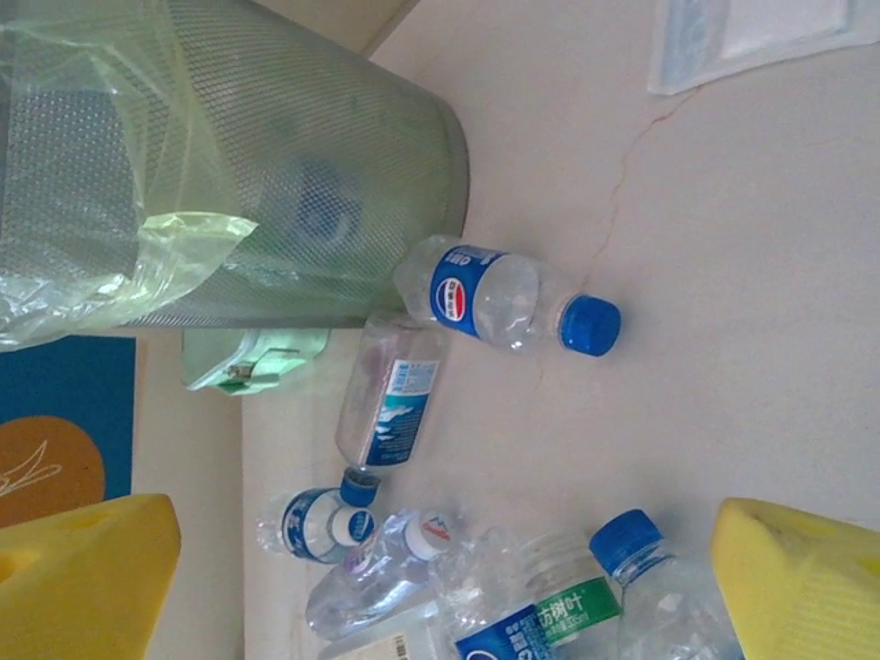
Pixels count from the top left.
(1) From the camera's view, which side of the blue-capped bottle at (517, 303), right or left, is nearer to the gripper?
Solution: Left
(2) If I tell the robot to shift its gripper rightward in the camera frame, will that help it reach the blue cap at (591, 319)?
Solution: Yes
